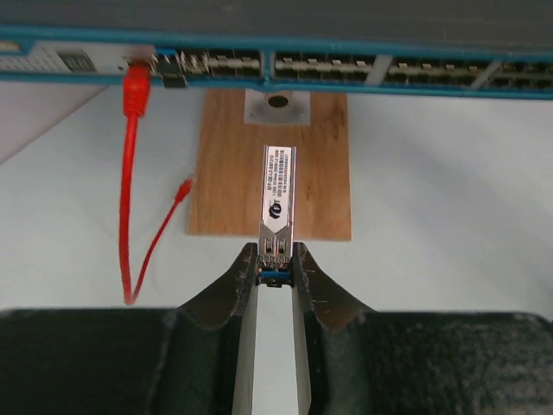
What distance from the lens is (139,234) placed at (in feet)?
1.49

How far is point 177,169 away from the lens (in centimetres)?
48.4

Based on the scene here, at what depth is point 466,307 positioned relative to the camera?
0.44 meters

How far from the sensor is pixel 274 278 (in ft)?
0.43

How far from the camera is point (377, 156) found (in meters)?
0.50

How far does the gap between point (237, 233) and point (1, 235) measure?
0.32 metres

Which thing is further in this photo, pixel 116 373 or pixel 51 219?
pixel 51 219

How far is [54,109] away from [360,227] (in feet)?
1.55

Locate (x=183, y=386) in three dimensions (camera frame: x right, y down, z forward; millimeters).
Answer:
(-12, 22, 41)

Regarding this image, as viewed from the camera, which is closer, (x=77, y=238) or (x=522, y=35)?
(x=522, y=35)

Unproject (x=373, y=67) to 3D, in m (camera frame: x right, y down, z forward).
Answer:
(0.056, -0.085, 0.200)

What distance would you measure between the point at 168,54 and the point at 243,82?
0.156ft

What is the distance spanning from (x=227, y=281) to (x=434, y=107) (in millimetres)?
531

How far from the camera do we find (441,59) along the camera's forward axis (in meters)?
0.19

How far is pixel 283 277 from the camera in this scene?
130 millimetres

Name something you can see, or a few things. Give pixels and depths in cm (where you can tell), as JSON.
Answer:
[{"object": "wooden board", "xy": [225, 190], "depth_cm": 46.8}, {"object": "red cable", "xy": [126, 181]}, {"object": "plug", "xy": [277, 194], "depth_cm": 13.6}]

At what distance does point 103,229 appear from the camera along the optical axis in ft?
1.50

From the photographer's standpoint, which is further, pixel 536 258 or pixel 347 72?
pixel 536 258
